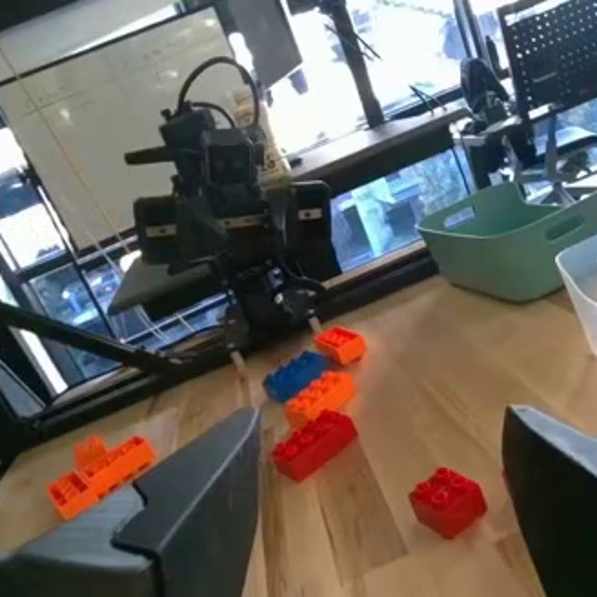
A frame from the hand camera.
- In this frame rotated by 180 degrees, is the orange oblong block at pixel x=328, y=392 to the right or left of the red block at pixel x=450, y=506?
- Right.
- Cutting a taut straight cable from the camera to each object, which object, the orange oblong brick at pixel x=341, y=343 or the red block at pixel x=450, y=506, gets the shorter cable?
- The red block.
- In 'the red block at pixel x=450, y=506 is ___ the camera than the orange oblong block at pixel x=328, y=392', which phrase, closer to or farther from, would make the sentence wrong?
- Farther from.
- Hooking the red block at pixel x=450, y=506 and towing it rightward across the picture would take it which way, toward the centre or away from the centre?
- Away from the centre.
